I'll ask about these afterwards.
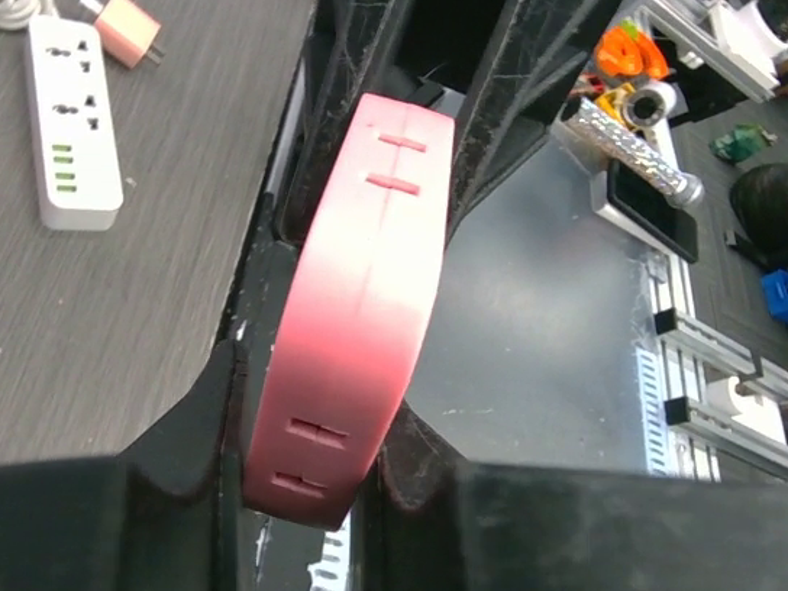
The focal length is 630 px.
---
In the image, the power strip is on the left.
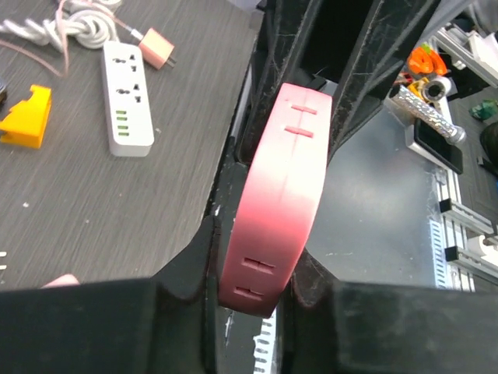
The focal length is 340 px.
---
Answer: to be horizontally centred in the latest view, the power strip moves right.
